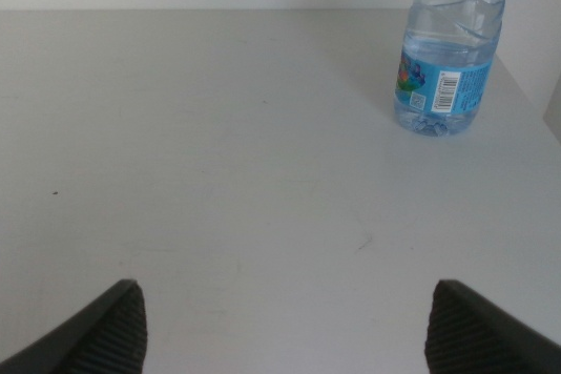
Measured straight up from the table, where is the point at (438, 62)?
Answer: 0.064 m
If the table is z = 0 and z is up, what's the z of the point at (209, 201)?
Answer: 0.000 m
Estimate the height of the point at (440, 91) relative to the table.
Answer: 0.044 m
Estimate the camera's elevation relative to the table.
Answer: 0.222 m
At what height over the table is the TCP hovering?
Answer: 0.120 m
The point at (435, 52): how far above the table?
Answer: 0.072 m
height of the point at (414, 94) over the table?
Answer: 0.036 m
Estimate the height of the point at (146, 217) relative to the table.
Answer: 0.000 m
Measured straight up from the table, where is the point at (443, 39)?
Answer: 0.082 m
